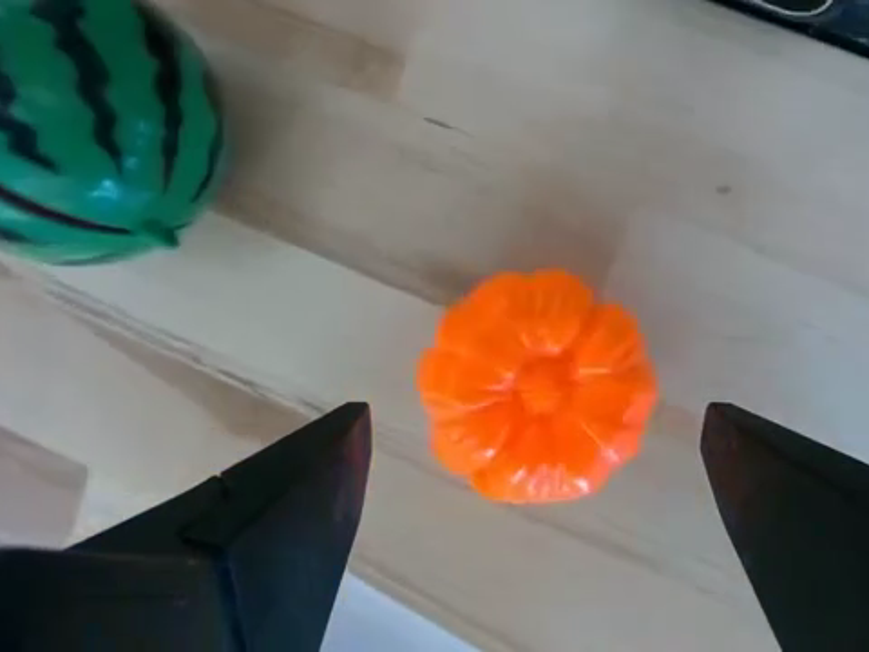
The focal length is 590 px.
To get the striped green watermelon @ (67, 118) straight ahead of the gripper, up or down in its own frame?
up
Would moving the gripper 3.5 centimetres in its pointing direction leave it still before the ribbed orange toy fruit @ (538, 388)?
no
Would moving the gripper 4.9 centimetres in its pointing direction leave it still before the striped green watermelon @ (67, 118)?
no
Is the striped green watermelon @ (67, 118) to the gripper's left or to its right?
left
